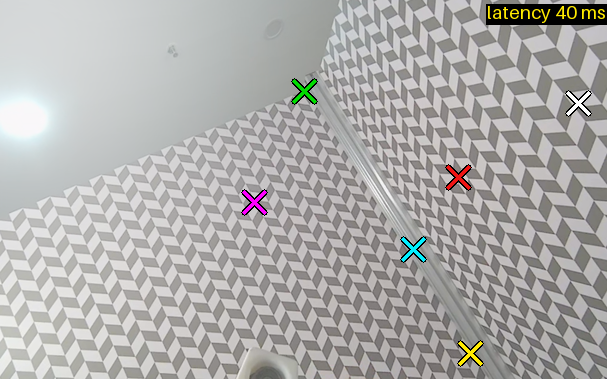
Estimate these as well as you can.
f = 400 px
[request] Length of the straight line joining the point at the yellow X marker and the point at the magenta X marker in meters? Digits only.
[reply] 0.517
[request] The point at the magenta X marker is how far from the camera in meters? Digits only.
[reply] 0.801
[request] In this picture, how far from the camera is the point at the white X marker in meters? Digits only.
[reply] 0.491
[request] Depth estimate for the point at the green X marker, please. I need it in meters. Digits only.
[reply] 0.925
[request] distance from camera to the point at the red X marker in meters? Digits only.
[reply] 0.700
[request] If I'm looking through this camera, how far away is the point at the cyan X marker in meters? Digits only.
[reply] 0.830
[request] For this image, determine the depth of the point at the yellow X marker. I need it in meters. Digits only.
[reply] 0.781
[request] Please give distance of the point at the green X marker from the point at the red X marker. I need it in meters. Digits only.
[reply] 0.390
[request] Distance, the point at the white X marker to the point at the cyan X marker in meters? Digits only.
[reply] 0.410
